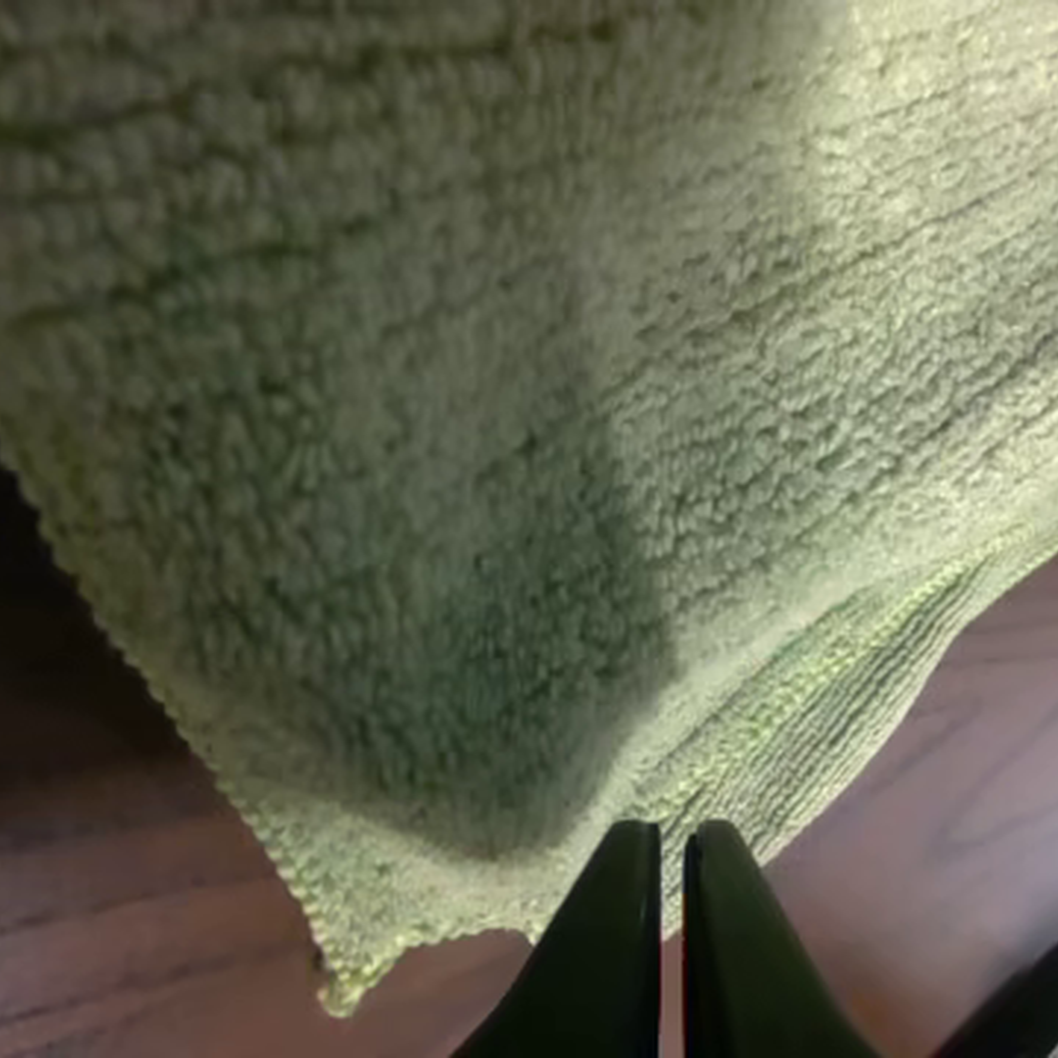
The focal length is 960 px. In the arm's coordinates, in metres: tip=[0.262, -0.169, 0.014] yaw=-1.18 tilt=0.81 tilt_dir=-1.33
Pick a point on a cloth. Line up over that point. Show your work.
Cloth: at (562, 351)
Going straight down, the gripper lands at: (577, 804)
Error right in the image ≈ 0.001 m
Error up in the image ≈ 0.050 m
Image right, in the arm's axes = (cos(yaw), sin(yaw)) = (cos(-1.18), sin(-1.18)) = (0.381, -0.925)
Image up, in the arm's axes = (-sin(yaw), cos(yaw)) = (0.925, 0.381)
Move = error right · image right + error up · image up = 0.001 · (0.381, -0.925) + 0.050 · (0.925, 0.381) = (0.047, 0.018) m
New position = tip + move = (0.262, -0.169) + (0.047, 0.018) = (0.309, -0.151) m
Distance to move = √(0.047² + 0.018²) = 0.050 m
Lined up before the move (within 0.02 m)? 0.050 ≥ 0.02, so no
